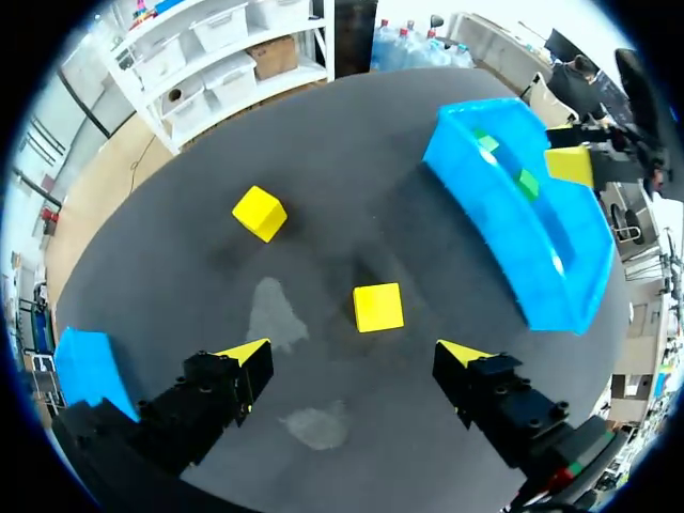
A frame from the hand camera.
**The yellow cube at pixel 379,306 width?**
Approximately 31 millimetres

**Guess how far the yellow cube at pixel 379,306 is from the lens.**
Approximately 148 millimetres

